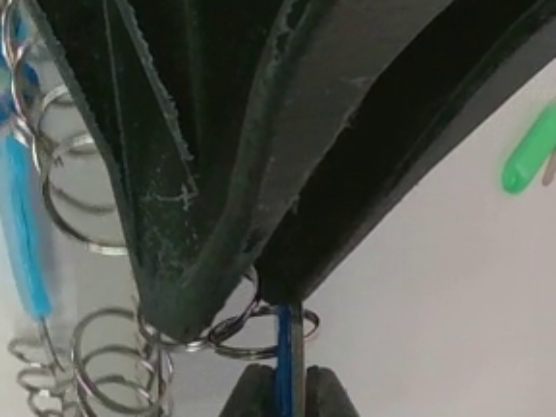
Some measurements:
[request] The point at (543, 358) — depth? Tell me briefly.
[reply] 449 mm from the camera.
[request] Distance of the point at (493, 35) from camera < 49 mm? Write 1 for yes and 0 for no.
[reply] 0
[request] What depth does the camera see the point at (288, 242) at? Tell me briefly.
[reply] Roughly 130 mm from the viewpoint.
